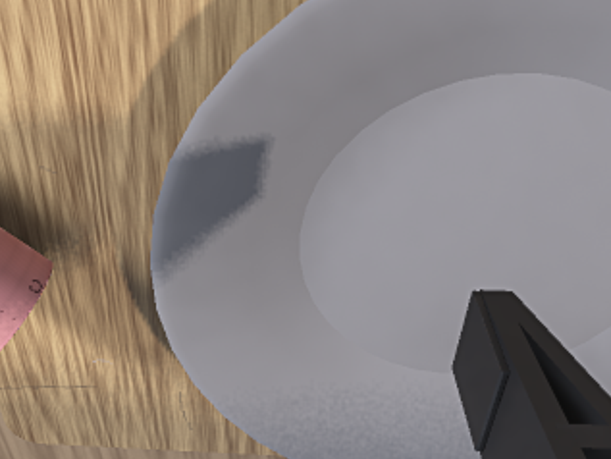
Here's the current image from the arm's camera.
What's the distance from my viewpoint to the plate at (529, 166)?
A. 17.5 cm
B. 9.2 cm
=> A.
Which is farther away in this picture, the spot at pixel (608, 382) or the spot at pixel (384, 191)?
A. the spot at pixel (384, 191)
B. the spot at pixel (608, 382)
=> B.
the spot at pixel (251, 74) further from lens than the spot at pixel (448, 222)
A. No
B. Yes
=> A.
